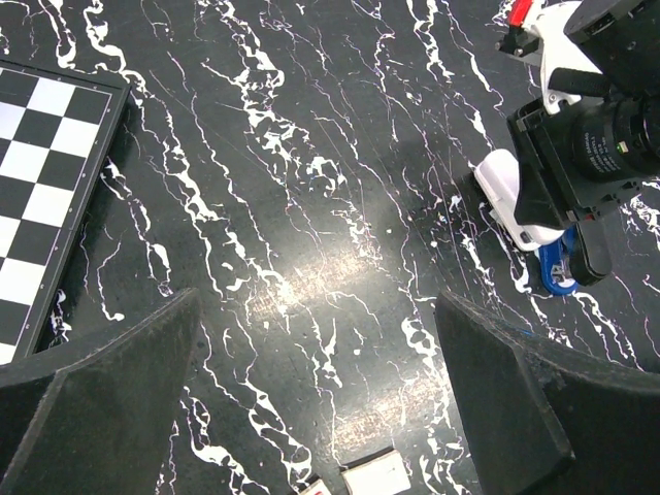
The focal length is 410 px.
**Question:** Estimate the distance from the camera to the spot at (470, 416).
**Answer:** Roughly 4.5 inches

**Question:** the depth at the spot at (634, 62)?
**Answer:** Roughly 8.0 inches

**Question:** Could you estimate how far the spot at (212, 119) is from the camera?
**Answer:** Roughly 16.8 inches

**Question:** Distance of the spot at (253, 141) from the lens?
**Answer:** Roughly 16.8 inches

